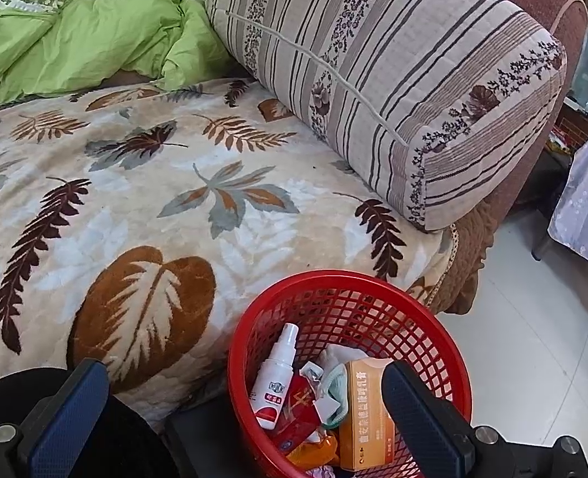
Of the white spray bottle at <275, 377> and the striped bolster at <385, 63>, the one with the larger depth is the striped bolster.
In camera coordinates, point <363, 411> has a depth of 0.275 meters.
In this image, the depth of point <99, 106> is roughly 0.538 meters.
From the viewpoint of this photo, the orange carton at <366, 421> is 0.271 meters away.
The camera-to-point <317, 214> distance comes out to 0.397 meters.
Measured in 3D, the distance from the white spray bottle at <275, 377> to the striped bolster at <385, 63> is 0.389 meters.
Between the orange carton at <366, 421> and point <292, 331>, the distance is 0.110 meters.
